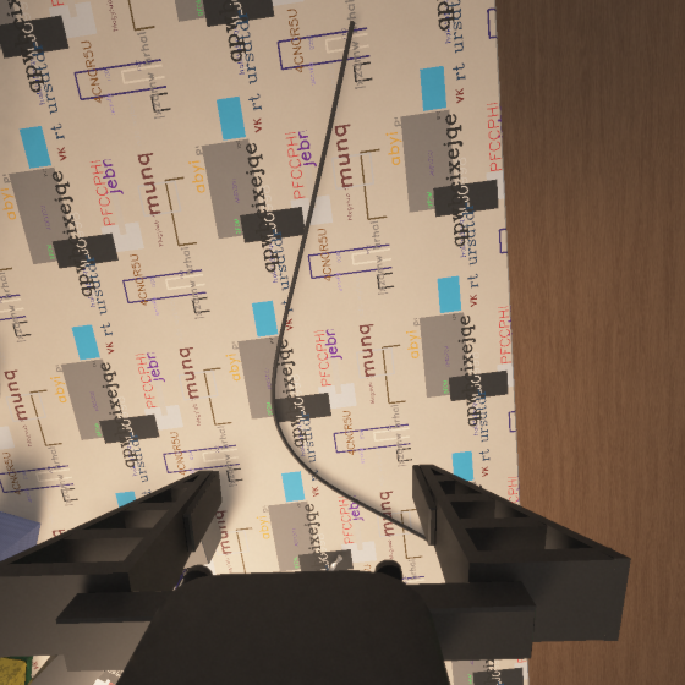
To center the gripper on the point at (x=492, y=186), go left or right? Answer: Right
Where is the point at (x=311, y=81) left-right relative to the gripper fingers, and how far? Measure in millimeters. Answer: Left: 14 mm
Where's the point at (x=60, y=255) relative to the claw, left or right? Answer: Left
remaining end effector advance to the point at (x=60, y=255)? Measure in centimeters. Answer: Approx. 17.2 cm
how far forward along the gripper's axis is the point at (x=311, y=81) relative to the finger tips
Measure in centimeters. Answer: Approx. 17.3 cm
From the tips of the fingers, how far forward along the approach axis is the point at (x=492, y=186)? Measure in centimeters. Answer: Approx. 17.0 cm
